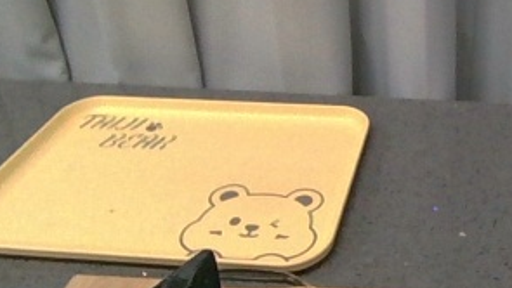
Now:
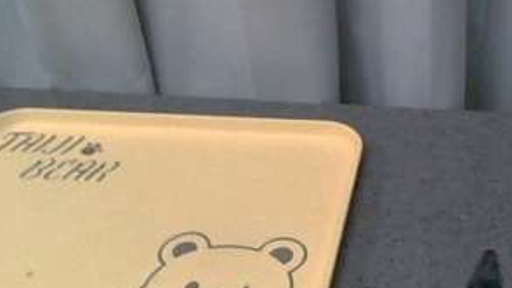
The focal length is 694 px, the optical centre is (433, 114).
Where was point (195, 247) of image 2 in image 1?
[237, 194]
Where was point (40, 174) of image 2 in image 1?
[115, 144]
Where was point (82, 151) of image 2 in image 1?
[146, 128]
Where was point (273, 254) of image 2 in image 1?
[297, 199]
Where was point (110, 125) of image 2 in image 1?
[167, 109]
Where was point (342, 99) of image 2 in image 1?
[355, 92]
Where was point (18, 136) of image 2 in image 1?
[95, 117]
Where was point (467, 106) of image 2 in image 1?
[457, 97]
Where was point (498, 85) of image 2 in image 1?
[484, 81]
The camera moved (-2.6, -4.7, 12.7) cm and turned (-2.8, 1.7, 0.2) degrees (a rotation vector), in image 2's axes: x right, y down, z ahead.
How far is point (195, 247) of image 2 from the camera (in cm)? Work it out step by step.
In image 1: (237, 194)
Lens distortion: small
With the camera's turn undone = (237, 194) rotated by (2.8, -1.7, -0.2) degrees = (216, 161)
Parallax in y = 161 - 247 = -86 px
Pixels from centre = 161 - 114 = 47 px
Depth = (focal length * move down - pixels from centre * move ahead) / parallax = (694 * (-4.7) - 47 * 12.7) / (-86) = (-3261.8 - 596.9) / (-86) = -3858.7 / (-86) = 44.9 cm
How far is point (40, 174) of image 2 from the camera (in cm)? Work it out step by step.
In image 1: (115, 144)
Lens distortion: small
With the camera's turn undone = (115, 144) rotated by (2.8, -1.7, -0.2) degrees = (90, 111)
Parallax in y = 111 - 174 = -63 px
Pixels from centre = 111 - 114 = -3 px
Depth = (focal length * move down - pixels from centre * move ahead) / parallax = (694 * (-4.7) - (-3) * 12.7) / (-63) = (-3261.8 - (-38.1)) / (-63) = -3223.7 / (-63) = 51.2 cm
